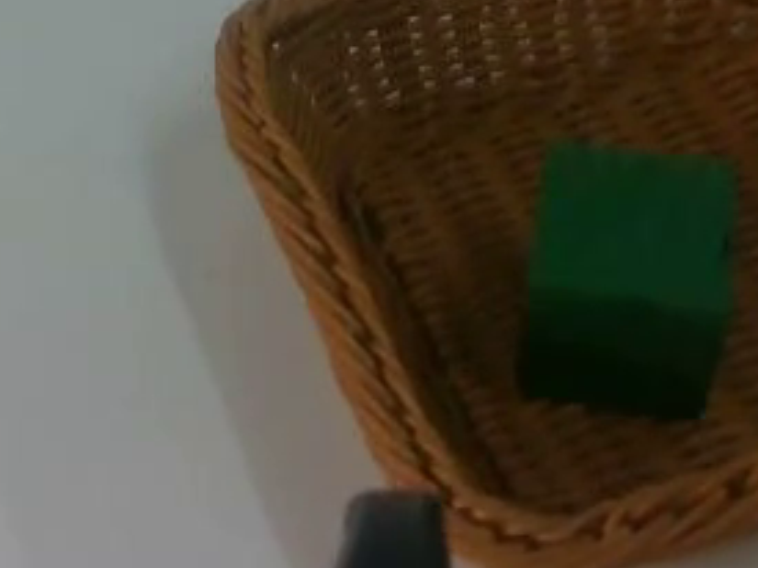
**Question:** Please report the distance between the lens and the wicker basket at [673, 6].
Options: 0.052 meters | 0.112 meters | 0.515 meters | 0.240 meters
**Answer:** 0.515 meters

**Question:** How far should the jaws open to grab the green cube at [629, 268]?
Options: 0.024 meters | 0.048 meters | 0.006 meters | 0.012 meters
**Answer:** 0.048 meters

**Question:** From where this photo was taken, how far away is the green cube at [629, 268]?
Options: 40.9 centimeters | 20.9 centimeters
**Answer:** 40.9 centimeters

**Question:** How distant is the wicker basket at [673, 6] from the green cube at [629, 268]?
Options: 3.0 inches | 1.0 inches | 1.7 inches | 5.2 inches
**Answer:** 5.2 inches

